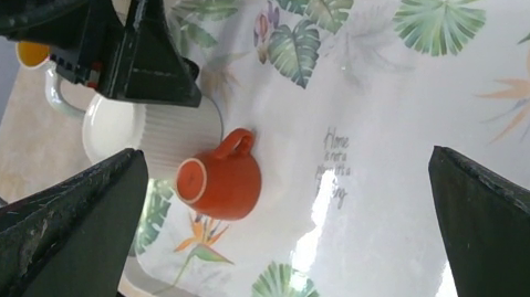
To look directly at the tray located at (494, 62), should a person facing the camera head-on turn right or left?
left
If the tray located at (494, 62) were pushed sideways toward the image's middle, would it go right or left?
left
Would a sideways shift to the camera's right take the gripper away from or toward the orange mug?
away from
